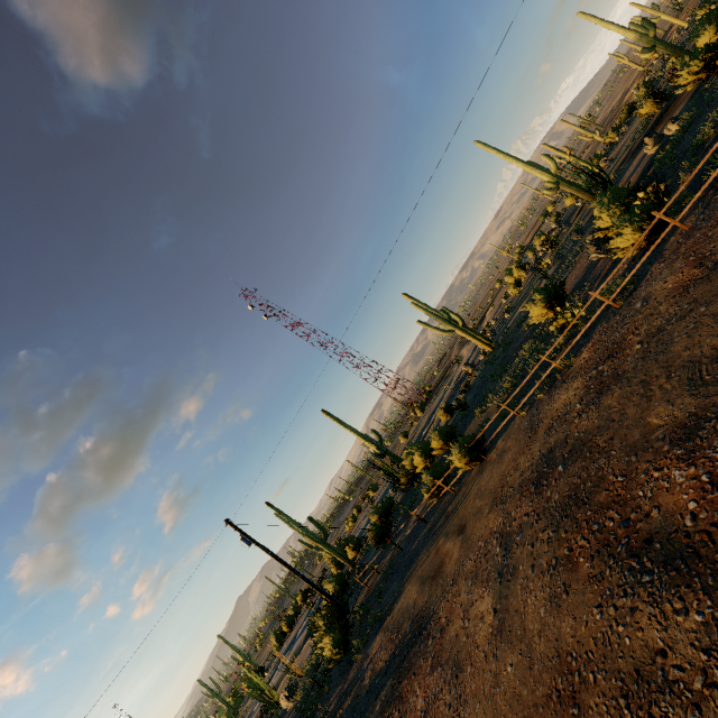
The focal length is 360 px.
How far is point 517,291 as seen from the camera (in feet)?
133

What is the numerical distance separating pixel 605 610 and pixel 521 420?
9292mm

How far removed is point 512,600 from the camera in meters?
7.15

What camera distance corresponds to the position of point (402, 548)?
1920 centimetres

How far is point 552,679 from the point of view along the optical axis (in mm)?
5168

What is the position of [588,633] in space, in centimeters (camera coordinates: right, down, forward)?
(323, 386, 505)

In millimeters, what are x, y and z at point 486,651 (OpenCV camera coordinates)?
(2476, 5683, 6980)

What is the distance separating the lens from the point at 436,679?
8148 millimetres

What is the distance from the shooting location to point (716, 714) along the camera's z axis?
3275 mm

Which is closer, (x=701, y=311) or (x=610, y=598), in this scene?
(x=610, y=598)

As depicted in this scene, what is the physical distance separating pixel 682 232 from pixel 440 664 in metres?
13.1

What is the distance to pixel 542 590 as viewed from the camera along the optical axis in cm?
644

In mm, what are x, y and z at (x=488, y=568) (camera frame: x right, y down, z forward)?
(3237, 5227, 8969)

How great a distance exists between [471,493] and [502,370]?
33.0 ft

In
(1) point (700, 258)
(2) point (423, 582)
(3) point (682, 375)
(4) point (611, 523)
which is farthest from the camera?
(2) point (423, 582)

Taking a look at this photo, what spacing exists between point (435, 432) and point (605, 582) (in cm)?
1788

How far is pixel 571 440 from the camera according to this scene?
8.94 metres

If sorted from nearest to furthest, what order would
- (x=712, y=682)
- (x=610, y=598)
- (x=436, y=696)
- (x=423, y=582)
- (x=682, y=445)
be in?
1. (x=712, y=682)
2. (x=610, y=598)
3. (x=682, y=445)
4. (x=436, y=696)
5. (x=423, y=582)

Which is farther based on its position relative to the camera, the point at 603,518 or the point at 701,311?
the point at 701,311

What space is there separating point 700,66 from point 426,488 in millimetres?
26629

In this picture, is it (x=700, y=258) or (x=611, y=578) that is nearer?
(x=611, y=578)

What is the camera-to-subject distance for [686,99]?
2156 centimetres

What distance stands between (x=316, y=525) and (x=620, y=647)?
27.8m
